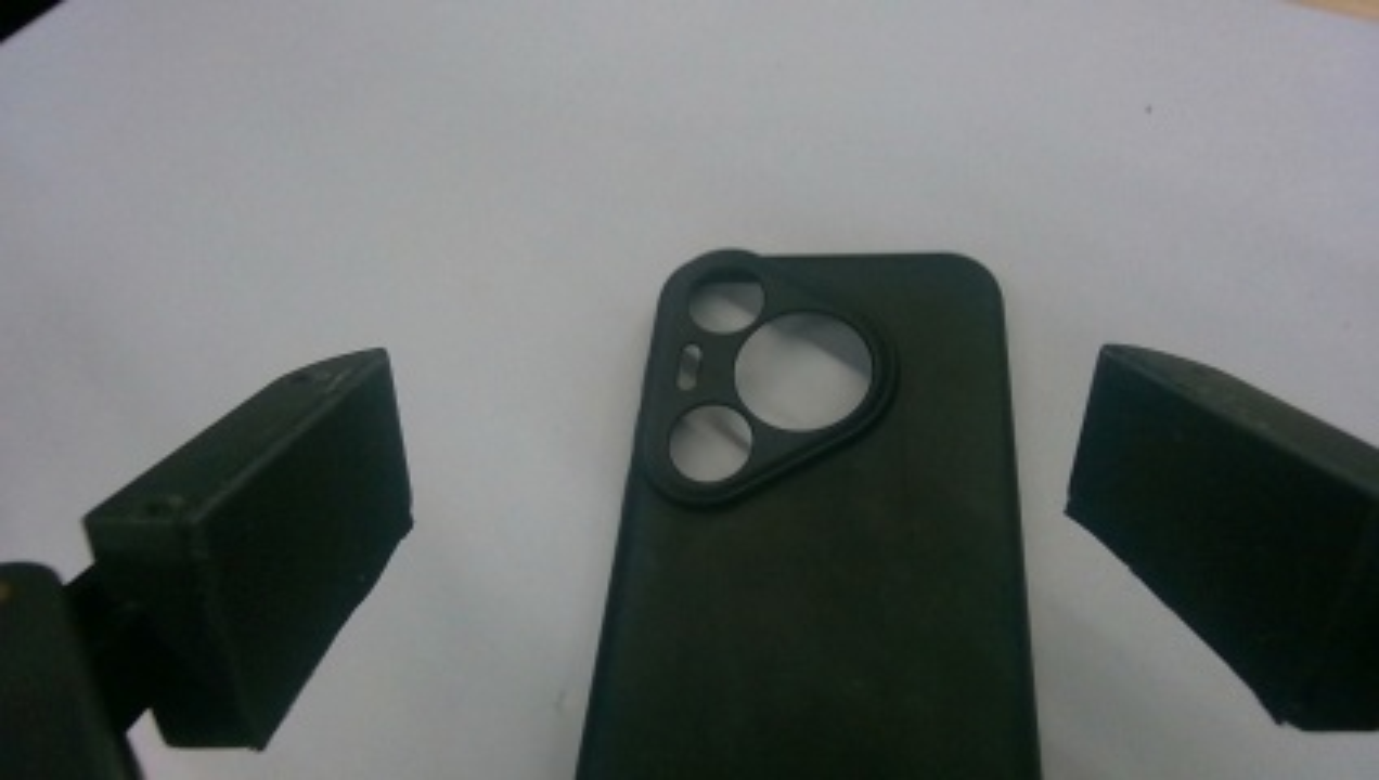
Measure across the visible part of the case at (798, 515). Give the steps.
Actual size ≈ 7.6 cm
Endpoints: (622, 515), (1019, 515)
Size in pixels = 1019 - 622 = 397 px
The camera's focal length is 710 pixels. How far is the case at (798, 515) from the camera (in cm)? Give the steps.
Distance = focal length * actual size / size in pixels = 710 * 7.6 / 397 = 13.6 cm
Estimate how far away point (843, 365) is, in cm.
15.7
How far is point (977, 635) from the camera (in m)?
0.12
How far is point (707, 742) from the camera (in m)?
0.12
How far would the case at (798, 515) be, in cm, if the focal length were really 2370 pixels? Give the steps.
Distance = focal length * actual size / size in pixels = 2370 * 7.6 / 397 = 45.4 cm
